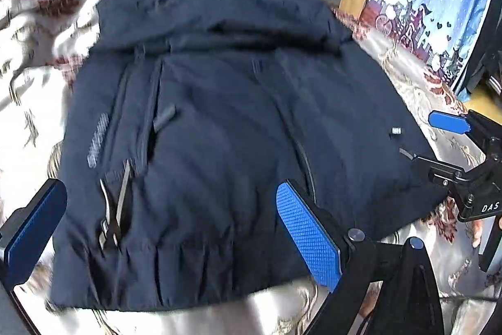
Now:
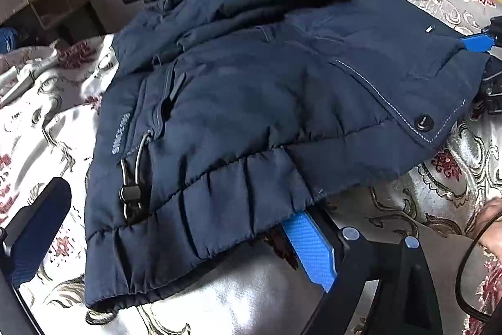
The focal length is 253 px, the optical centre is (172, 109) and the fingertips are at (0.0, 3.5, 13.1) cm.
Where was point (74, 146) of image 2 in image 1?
[38, 115]
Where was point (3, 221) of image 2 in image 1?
out of view
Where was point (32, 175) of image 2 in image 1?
out of view
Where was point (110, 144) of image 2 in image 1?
[85, 146]
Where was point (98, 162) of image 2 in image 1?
[73, 165]
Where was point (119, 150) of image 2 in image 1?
[96, 164]
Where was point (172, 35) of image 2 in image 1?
[164, 31]
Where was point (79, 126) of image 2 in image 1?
[47, 94]
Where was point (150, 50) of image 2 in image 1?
[137, 36]
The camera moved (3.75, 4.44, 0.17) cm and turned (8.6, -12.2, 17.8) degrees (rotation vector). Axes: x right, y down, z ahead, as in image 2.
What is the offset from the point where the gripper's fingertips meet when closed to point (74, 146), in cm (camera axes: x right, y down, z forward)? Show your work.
In image 1: (38, 115)
Lens distortion: too large to triangulate
Estimated depth ~ 29.3 cm
Right of the camera ~ -12.2 cm
Down from the camera ~ 4.5 cm
From the fingertips = (right, down, depth) - fingertips = (-12.2, 4.5, 29.3) - (0.0, 3.5, 13.1) = (-12.2, 1.0, 16.2) cm
Between the fingers? no
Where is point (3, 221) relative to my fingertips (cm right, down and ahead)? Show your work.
In image 1: out of view, so can't triangulate
Estimated depth ~ 23.3 cm
Right of the camera ~ -20.5 cm
Down from the camera ~ 13.6 cm
From the fingertips = (right, down, depth) - fingertips = (-20.5, 13.6, 23.3) - (0.0, 3.5, 13.1) = (-20.5, 10.1, 10.2) cm
Between the fingers? no
